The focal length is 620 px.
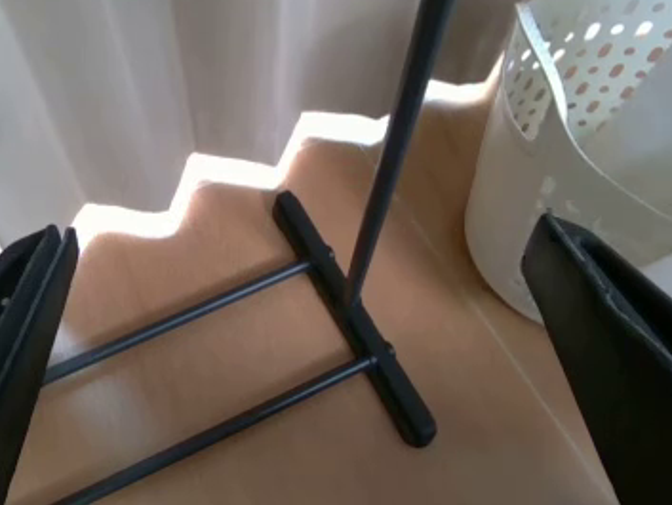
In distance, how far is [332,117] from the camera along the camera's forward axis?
1043 millimetres

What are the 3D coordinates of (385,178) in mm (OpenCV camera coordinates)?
(45, -71, 613)

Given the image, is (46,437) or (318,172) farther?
(318,172)

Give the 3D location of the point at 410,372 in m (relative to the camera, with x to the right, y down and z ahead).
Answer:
(0.096, 0.160, 0.858)

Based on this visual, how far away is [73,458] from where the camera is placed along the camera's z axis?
746 millimetres

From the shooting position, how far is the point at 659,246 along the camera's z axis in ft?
2.151

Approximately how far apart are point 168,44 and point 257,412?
0.466 meters

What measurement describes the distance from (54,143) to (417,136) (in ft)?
1.933

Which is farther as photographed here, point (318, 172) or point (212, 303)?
point (318, 172)

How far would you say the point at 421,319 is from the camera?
0.901 meters

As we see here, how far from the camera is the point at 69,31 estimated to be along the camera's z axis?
1.985 feet

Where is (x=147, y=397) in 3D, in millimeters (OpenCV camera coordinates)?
(-249, 190, 797)

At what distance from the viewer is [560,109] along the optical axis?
610 millimetres

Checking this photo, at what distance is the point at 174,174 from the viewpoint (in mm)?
903

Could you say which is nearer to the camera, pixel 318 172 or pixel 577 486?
pixel 577 486

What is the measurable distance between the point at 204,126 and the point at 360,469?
0.520 meters

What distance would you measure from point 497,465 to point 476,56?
0.644 m

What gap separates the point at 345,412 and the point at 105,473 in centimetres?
31.3

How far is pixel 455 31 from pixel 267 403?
63.8 centimetres

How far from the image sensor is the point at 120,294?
2.855 feet

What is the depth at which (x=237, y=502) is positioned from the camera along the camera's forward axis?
0.745m
